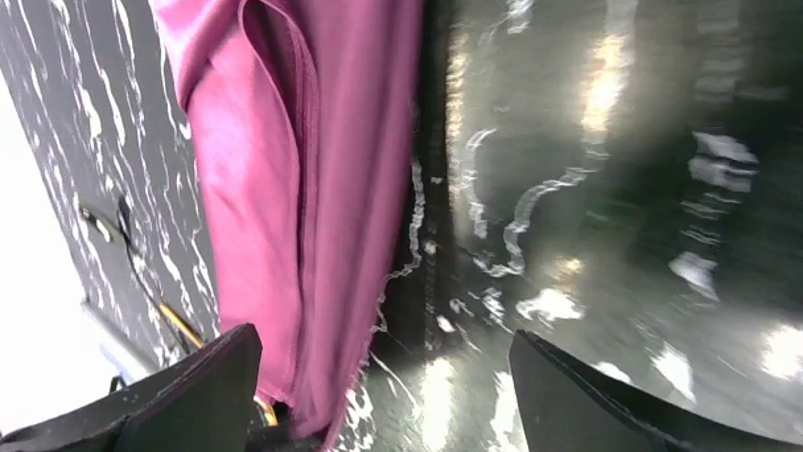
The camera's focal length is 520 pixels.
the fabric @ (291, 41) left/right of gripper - left
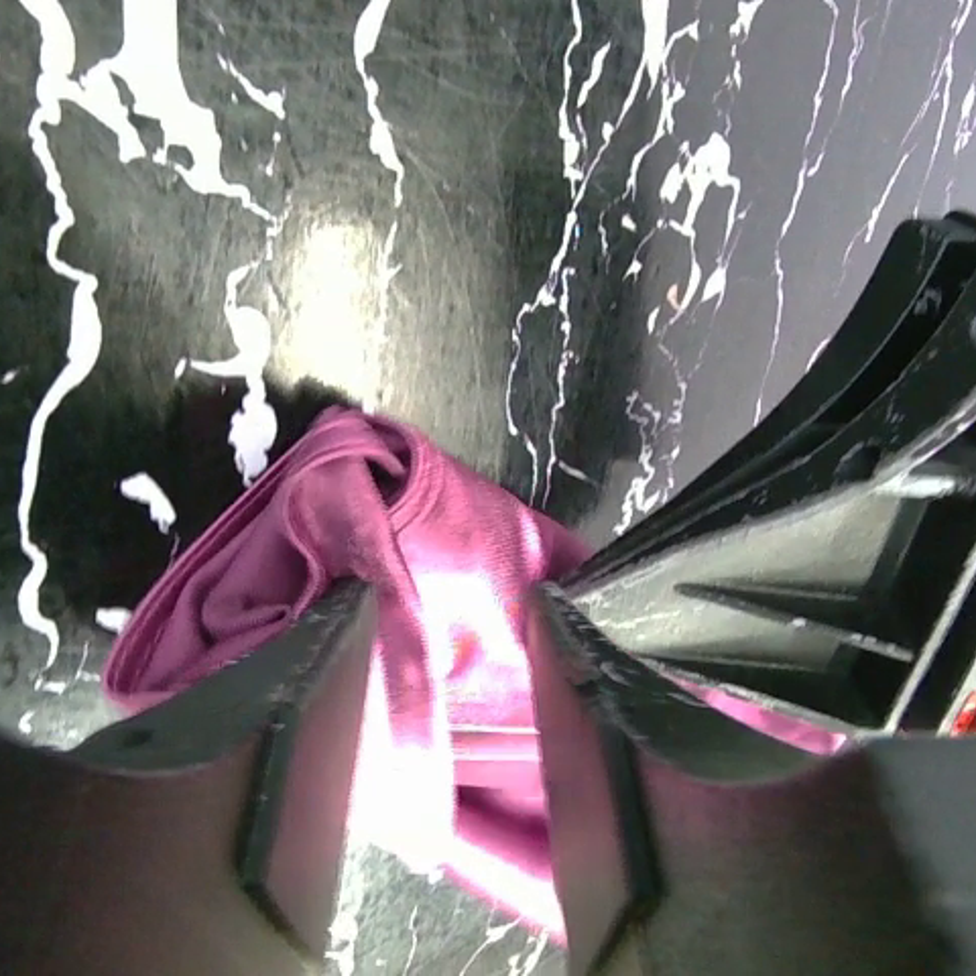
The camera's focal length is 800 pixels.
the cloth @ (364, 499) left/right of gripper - left
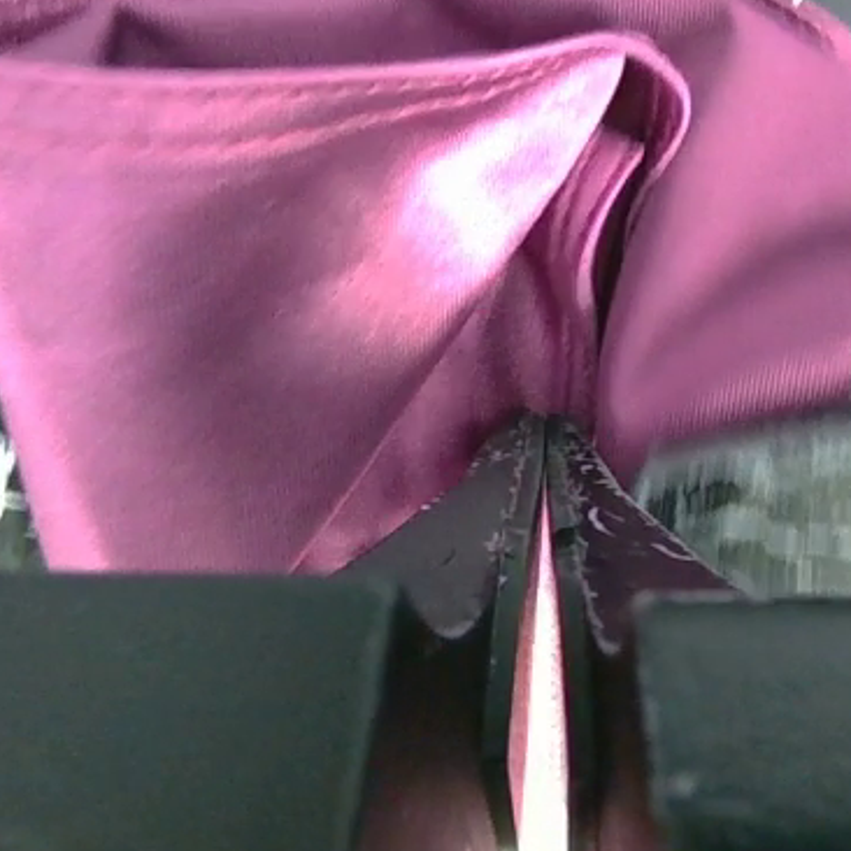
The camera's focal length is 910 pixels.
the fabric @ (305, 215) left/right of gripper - left
